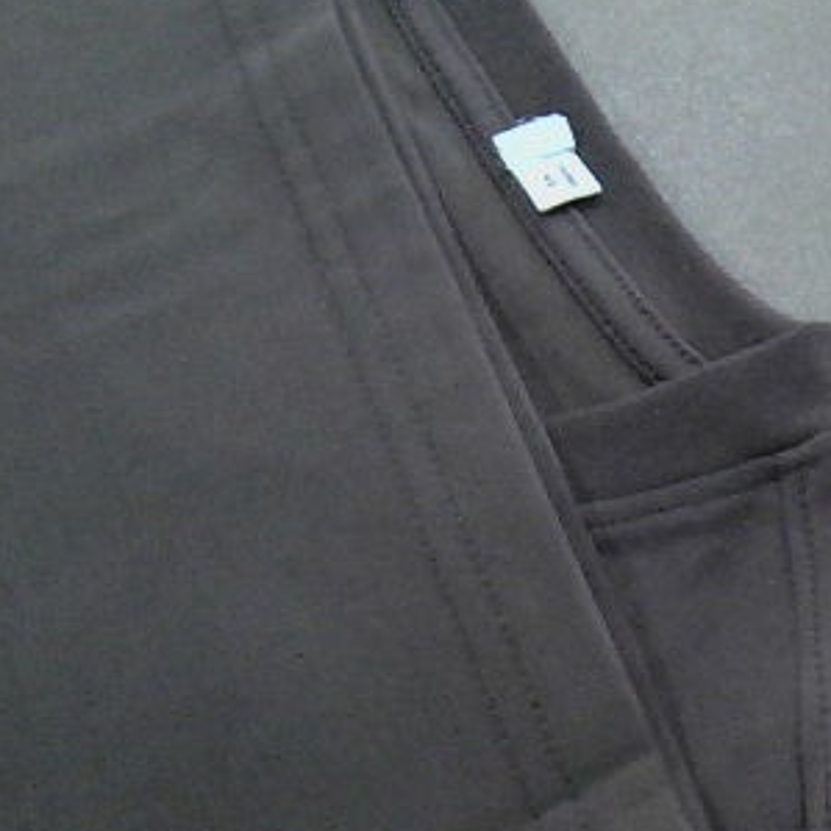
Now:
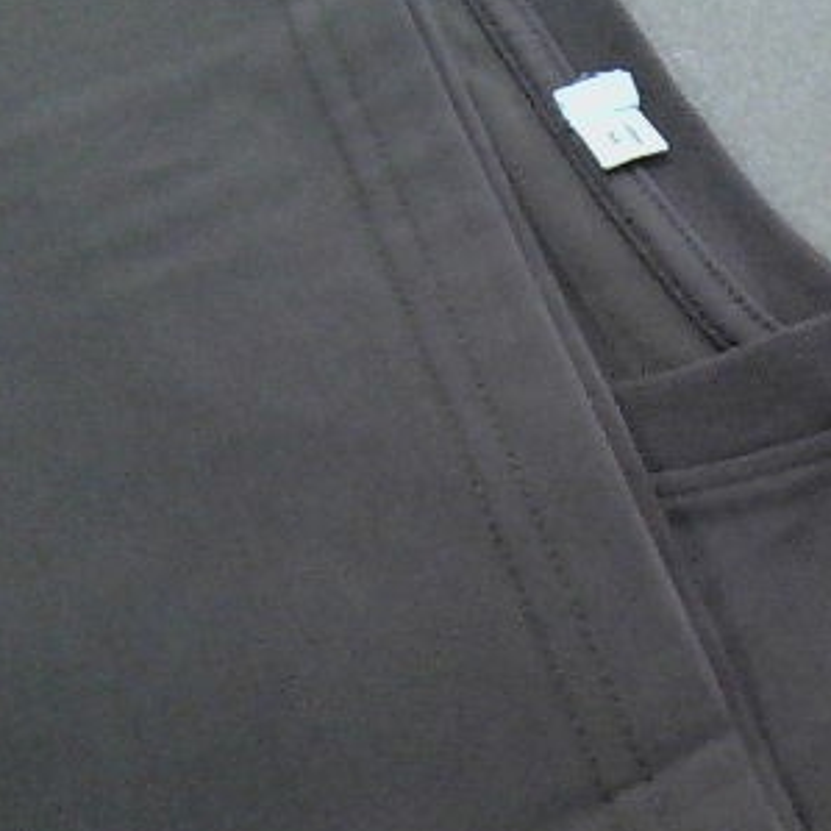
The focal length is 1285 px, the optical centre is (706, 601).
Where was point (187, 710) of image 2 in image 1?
[142, 733]
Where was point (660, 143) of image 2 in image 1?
[593, 185]
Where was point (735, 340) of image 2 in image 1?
[662, 375]
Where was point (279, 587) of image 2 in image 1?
[229, 616]
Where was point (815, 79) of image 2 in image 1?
[745, 118]
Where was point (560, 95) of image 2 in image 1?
[498, 140]
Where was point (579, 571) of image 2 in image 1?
[511, 597]
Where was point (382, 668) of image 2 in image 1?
[324, 692]
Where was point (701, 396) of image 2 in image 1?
[629, 427]
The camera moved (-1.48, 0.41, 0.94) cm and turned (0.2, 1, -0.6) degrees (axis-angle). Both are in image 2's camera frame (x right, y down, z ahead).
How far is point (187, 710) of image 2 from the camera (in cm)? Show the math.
Match in image 1: (142, 733)
Lens distortion: small
Corrected for the turn = (142, 733) rotated by (-0.2, -1, 0.6) degrees = (113, 733)
Disparity in x = 113 − 187 = -74 px
Pixels from centre = 113 − 706 = -593 px
Depth = (focal length × move right − pixels from centre × move ahead) ÷ disparity = (1285 × (-1.48) − (-593) × 0.94) ÷ (-74) = (-1901.8 − (-557.42)) ÷ (-74) = -1344.38 ÷ (-74) = 18.2 cm
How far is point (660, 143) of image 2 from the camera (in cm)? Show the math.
Match in image 1: (593, 185)
Lens distortion: small
Corrected for the turn = (593, 185) rotated by (-0.2, -1, 0.6) degrees = (575, 188)
Disparity in x = 575 − 660 = -85 px
Pixels from centre = 575 − 706 = -131 px
Depth = (focal length × move right − pixels from centre × move ahead) ÷ disparity = (1285 × (-1.48) − (-131) × 0.94) ÷ (-85) = (-1901.8 − (-123.14)) ÷ (-85) = -1778.66 ÷ (-85) = 20.9 cm
